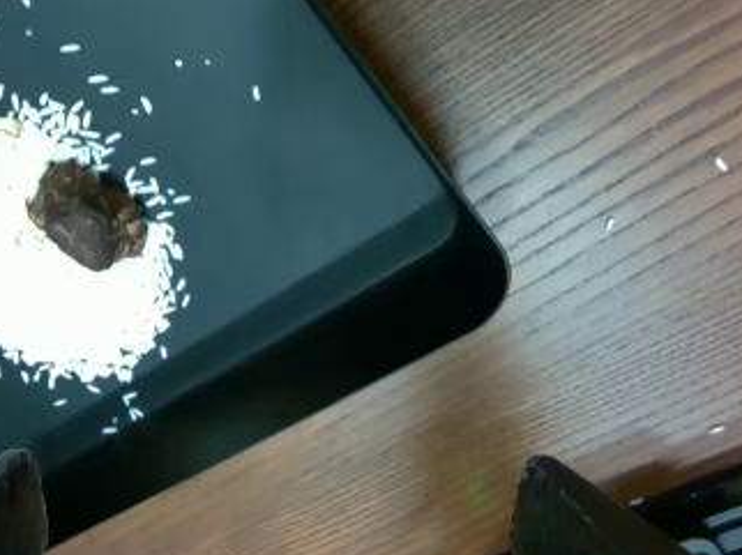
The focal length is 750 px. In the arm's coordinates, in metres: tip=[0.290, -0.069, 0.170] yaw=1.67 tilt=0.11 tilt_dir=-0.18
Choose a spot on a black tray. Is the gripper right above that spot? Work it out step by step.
Black tray: pixel (344, 268)
Where the gripper would land: (293, 56)
Gap right in the picture ≈ 0.021 m
Gap up in the picture ≈ -0.083 m
Picture right, in the arm's axes = (cos(yaw), sin(yaw)) = (cos(1.67), sin(1.67)) = (-0.099, 0.995)
Picture up, in the arm's axes = (-sin(yaw), cos(yaw)) = (-0.995, -0.099)
Move = gap right × picture right + gap up × picture up = 0.021 × (-0.099, 0.995) + (-0.083) × (-0.995, -0.099) = (0.081, 0.029) m
Goal = tip + move = (0.290, -0.069) + (0.081, 0.029) = (0.371, -0.040) m
Distance to move = √(0.081² + 0.029²) = 0.086 m
Lined up (within 0.02 m)? 0.086 ≥ 0.02, so no
